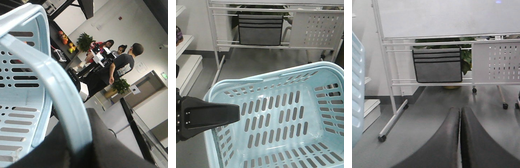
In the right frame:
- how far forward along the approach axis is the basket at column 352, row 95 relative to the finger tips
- About 10.9 centimetres
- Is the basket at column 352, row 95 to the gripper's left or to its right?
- Left
